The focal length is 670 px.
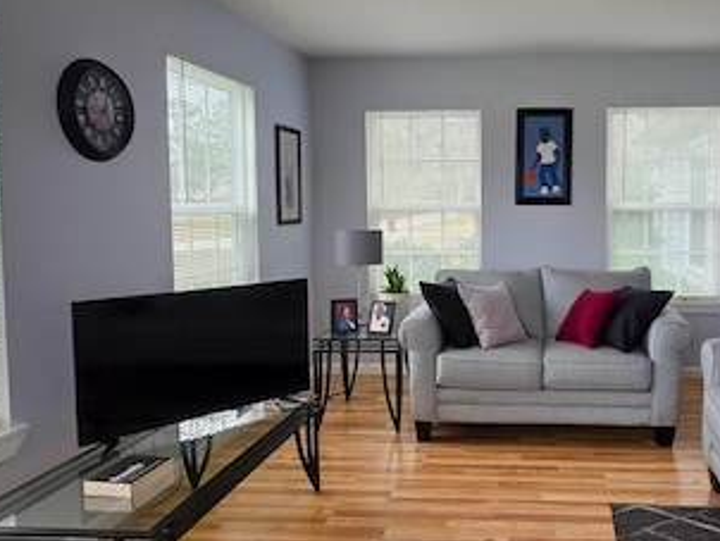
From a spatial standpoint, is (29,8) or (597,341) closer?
(29,8)

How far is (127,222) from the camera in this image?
320 cm

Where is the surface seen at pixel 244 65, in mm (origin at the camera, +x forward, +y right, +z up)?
(4315, -668, 1277)

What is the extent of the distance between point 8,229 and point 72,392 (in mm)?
693

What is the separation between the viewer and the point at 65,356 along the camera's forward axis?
2.84m

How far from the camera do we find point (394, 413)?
4180 mm

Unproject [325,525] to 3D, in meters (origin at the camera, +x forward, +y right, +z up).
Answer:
(2.94, -0.11, -1.07)

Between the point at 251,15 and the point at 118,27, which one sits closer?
the point at 118,27

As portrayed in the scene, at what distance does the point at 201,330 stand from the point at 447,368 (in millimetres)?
1469

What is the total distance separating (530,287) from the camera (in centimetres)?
428

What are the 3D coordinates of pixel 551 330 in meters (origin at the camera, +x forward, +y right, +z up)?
(4.21, 1.27, -0.39)

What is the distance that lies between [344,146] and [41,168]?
9.68 ft

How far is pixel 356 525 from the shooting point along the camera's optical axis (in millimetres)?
2914

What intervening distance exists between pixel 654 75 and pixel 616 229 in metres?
1.23

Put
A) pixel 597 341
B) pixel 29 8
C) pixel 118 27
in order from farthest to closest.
pixel 597 341 > pixel 118 27 > pixel 29 8

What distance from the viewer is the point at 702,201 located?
15.6 ft

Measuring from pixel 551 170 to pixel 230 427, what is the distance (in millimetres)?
3228

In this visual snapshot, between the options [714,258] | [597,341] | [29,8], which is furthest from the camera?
[714,258]

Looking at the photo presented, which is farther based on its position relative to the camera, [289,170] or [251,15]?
[289,170]

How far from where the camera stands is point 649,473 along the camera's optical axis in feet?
10.4

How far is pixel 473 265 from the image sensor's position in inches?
207

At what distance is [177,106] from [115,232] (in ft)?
2.89

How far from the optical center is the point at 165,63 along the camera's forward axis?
3.48 metres
